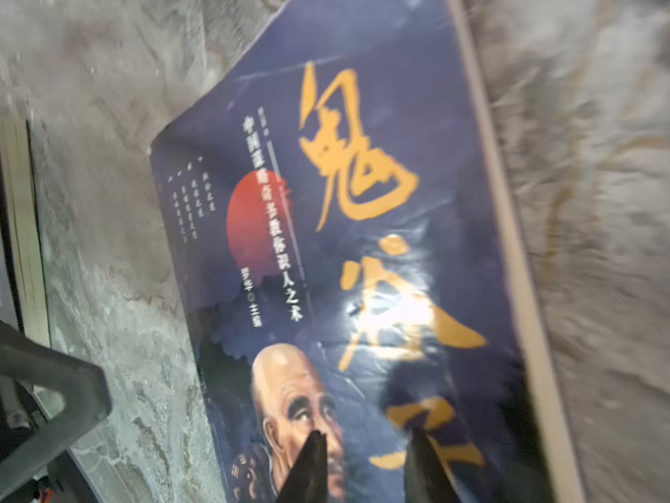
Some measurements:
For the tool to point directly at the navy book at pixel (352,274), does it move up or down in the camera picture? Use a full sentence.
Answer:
In my own camera frame, to point at the navy book at pixel (352,274) I have to go up.
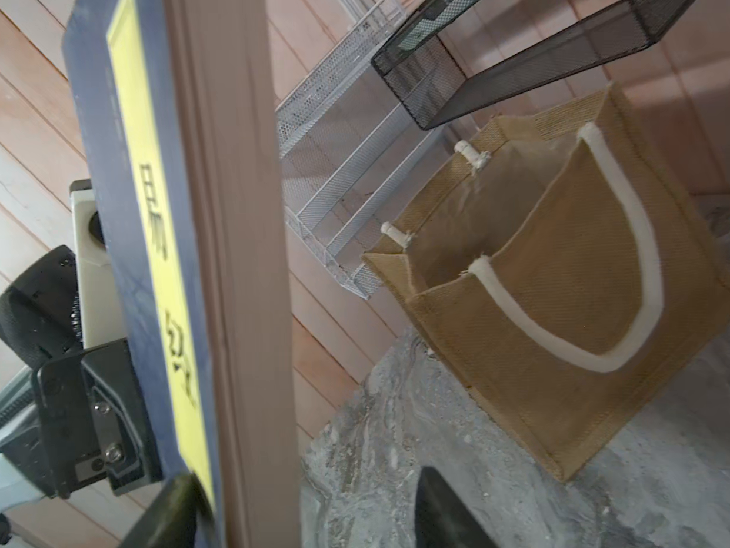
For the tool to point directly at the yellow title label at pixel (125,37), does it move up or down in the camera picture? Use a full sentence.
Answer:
In my own camera frame, to point at the yellow title label at pixel (125,37) I have to go up.
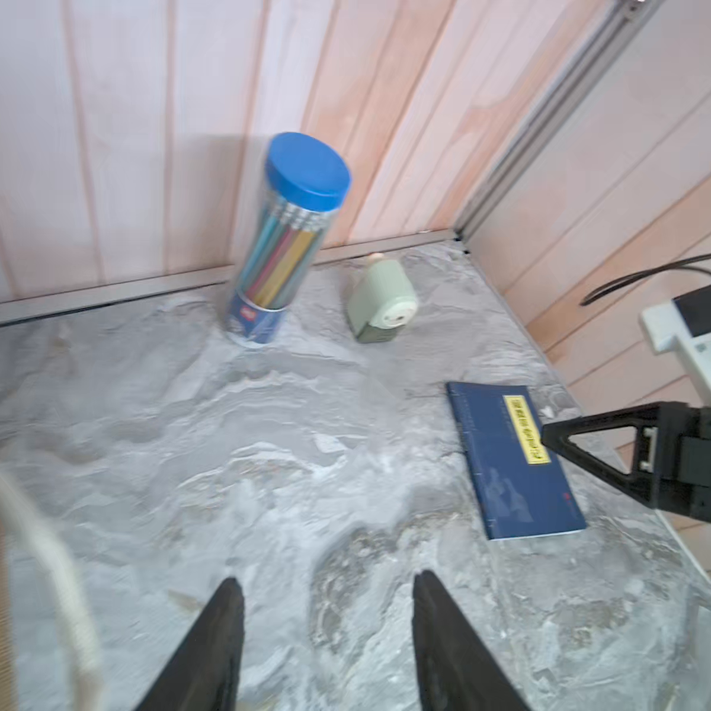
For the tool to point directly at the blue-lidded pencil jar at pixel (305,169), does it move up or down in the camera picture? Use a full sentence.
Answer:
In my own camera frame, to point at the blue-lidded pencil jar at pixel (305,169) I have to go up.
